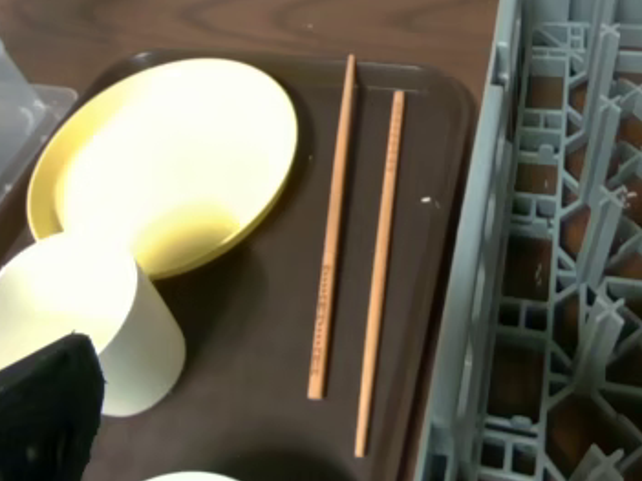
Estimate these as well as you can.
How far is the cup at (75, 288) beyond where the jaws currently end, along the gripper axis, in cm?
16.3
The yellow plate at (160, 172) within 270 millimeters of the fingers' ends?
nope
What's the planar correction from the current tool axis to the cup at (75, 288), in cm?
left by 14.8, down by 10.0
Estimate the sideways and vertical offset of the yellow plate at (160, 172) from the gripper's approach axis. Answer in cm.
left by 15.5, down by 10.2
